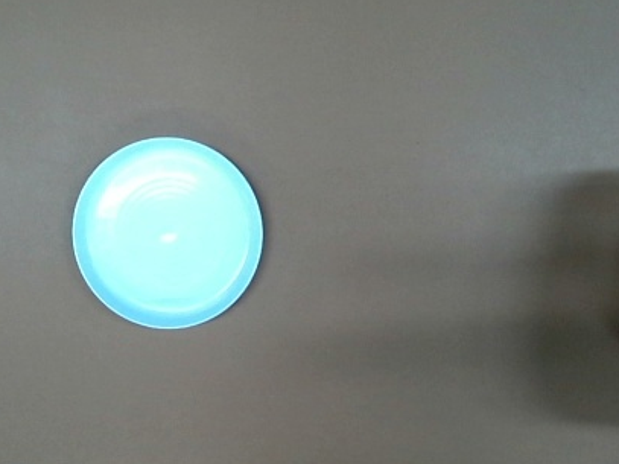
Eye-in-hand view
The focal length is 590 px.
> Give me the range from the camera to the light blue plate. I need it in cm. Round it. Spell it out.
Fifty-eight centimetres
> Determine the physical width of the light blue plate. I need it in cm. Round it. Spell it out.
Nineteen centimetres
